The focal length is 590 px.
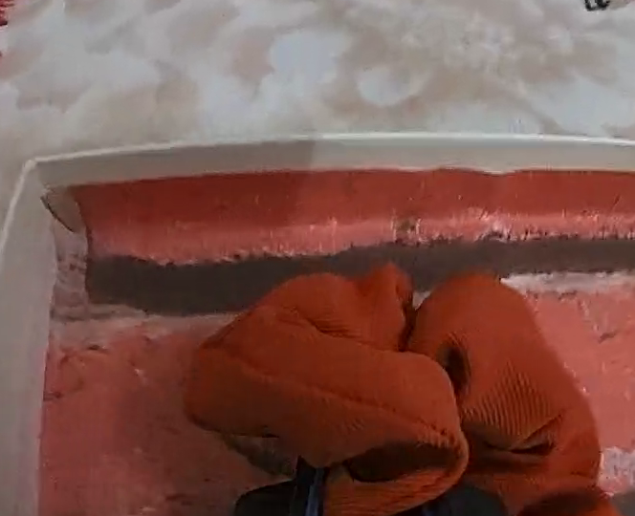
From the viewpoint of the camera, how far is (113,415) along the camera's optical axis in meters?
0.140

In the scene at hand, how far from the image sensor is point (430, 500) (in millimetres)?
85

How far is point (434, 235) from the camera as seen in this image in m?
0.175

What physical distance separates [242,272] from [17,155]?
10.5cm

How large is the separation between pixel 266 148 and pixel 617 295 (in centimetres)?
11.4

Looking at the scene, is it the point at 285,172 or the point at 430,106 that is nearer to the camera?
the point at 285,172

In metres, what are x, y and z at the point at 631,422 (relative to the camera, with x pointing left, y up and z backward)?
(-0.086, -0.045, -0.142)

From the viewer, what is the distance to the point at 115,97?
21.3 centimetres

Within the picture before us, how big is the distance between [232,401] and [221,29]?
188 millimetres

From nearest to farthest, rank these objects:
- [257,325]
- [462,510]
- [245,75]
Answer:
[462,510] < [257,325] < [245,75]

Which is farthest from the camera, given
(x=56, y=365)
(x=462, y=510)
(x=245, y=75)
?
(x=245, y=75)

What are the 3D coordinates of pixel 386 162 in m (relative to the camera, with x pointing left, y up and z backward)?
(-0.019, 0.027, -0.163)

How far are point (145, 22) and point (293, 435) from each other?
0.708ft

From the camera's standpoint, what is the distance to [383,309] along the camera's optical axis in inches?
4.55

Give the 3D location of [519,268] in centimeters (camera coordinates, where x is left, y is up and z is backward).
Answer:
(-6.0, -0.3, -17.0)

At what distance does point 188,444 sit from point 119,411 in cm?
2.1

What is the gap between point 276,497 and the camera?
9.1cm

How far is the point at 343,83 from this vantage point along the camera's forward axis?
0.218 metres

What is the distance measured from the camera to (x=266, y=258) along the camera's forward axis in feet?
0.552

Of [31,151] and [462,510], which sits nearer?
[462,510]

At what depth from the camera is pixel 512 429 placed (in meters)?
0.099

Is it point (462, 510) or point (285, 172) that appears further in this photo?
point (285, 172)

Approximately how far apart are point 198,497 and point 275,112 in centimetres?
13.4
